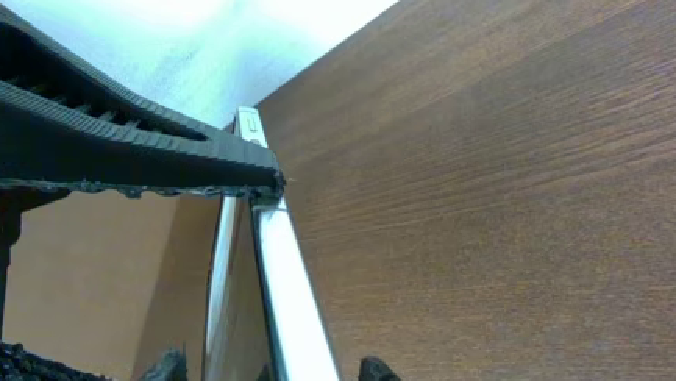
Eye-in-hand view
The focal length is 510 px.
Along the camera's viewing axis, the spot at 113,219 is 786 mm out.
From where the picture was taken, the spot at 325,158 is about 535 mm away.
The straight-line distance between the spot at 41,164 and the spot at 113,219 is 782 mm.
The picture puts the spot at 224,17 at a depth of 583 mm.
Measured from the camera, the spot at 373,3 is 542 mm away.
The estimated distance from the spot at 373,3 to the spot at 325,158 is 171 mm.
Measured point to point, the spot at 572,231 and the spot at 316,39 are 400 mm apart.
